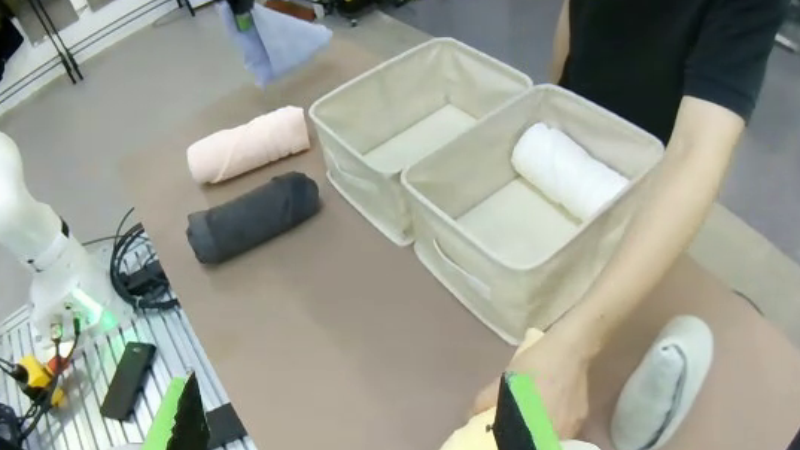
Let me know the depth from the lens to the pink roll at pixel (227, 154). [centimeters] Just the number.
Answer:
91.0
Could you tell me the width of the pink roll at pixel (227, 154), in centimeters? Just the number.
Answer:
7.8
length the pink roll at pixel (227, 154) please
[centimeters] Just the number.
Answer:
21.2
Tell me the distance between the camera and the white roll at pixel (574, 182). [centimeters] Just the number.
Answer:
66.9
